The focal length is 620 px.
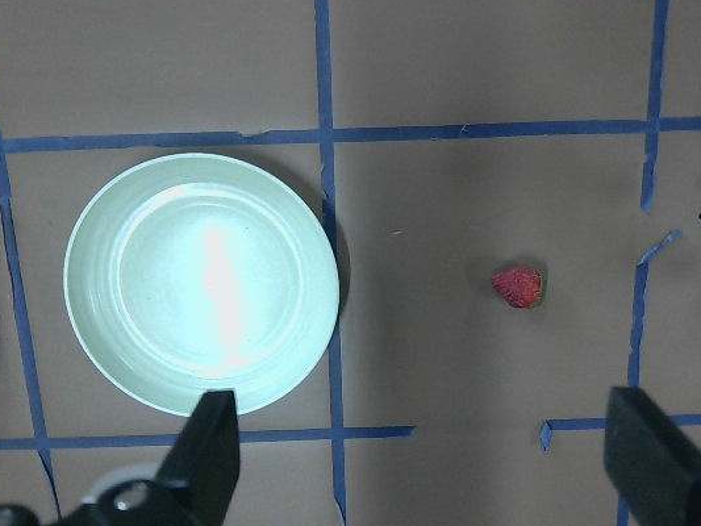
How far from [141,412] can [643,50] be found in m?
0.46

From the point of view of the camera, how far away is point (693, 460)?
0.11 meters

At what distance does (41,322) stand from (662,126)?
0.48 metres

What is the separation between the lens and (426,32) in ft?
1.37

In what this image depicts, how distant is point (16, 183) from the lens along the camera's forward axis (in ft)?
1.47

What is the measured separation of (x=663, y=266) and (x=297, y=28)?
31.8 cm

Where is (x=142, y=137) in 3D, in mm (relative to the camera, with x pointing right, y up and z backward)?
(-146, 88, -439)

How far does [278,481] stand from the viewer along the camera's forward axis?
501mm

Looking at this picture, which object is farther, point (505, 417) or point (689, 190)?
point (505, 417)

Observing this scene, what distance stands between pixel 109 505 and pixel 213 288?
0.36m

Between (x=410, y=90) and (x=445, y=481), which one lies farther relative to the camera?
(x=445, y=481)

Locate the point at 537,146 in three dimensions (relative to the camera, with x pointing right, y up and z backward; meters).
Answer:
(0.133, 0.083, -0.434)

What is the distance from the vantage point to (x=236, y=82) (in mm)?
429

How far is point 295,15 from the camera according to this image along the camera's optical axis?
16.43 inches

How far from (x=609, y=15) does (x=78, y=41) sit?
0.36 meters

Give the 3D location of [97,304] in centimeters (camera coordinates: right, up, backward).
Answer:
(-18.2, -3.0, -45.4)

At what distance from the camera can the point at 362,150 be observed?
43.7 cm

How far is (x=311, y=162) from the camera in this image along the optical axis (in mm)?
440

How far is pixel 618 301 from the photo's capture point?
46.1 centimetres

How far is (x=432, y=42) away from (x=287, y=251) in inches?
6.99

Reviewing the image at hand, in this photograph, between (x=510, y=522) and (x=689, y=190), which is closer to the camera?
(x=689, y=190)
